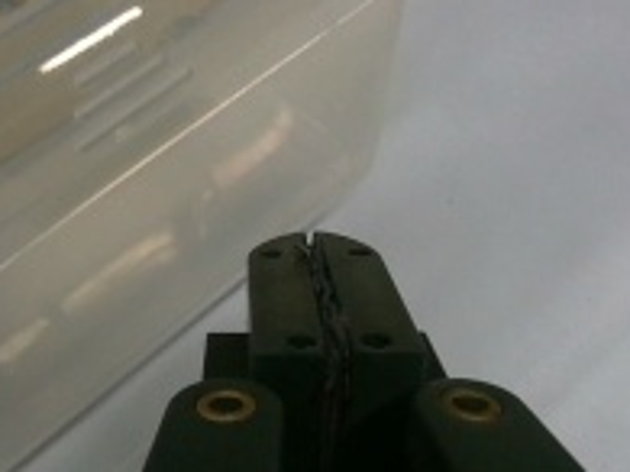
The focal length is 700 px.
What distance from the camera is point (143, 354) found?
0.150 meters

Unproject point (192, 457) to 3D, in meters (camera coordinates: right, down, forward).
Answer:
(-0.011, 0.020, 0.062)

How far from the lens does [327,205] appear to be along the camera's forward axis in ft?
0.564

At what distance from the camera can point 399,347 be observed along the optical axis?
78 millimetres

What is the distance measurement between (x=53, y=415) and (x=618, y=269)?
0.127m

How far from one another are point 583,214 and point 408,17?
75 millimetres

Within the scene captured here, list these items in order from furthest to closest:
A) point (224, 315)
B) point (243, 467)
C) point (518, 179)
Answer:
point (518, 179) > point (224, 315) > point (243, 467)

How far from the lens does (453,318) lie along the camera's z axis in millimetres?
157

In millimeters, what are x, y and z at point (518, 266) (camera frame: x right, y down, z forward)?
(46, 7, 164)

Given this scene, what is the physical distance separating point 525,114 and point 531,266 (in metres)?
0.045

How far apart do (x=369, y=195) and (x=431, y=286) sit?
28 millimetres

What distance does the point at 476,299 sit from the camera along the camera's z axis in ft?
0.524

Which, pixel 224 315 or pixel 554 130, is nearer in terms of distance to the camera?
pixel 224 315

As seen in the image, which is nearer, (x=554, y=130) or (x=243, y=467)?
(x=243, y=467)

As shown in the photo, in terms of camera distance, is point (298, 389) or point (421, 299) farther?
point (421, 299)

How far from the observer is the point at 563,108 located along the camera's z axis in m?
0.189

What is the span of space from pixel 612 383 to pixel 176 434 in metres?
0.114

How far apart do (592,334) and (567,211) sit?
3.1 cm

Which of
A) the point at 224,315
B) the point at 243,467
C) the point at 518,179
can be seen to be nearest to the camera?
the point at 243,467

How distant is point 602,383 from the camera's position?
15.0 cm

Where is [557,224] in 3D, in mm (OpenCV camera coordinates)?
(56, -2, 170)

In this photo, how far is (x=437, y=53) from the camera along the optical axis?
198mm

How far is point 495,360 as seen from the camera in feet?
0.499
